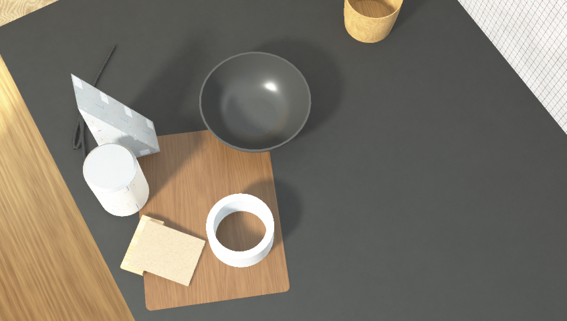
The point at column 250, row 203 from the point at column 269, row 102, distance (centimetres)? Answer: Roughly 18.8 cm
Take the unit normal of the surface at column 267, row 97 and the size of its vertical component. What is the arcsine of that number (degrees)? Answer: Roughly 79 deg
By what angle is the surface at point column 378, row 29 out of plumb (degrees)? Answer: Roughly 4 deg
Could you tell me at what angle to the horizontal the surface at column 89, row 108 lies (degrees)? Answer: Roughly 67 deg
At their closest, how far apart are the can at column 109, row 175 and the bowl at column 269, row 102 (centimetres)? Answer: Roughly 11.3 cm
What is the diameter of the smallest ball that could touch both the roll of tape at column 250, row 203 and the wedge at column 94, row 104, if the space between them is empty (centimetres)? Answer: Roughly 13.8 cm
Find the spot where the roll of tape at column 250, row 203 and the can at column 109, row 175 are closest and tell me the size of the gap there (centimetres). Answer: Roughly 10.3 cm
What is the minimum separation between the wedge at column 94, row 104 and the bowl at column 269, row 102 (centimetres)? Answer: Roughly 8.9 cm
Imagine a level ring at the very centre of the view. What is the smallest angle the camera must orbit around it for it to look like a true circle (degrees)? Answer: Roughly 23 deg
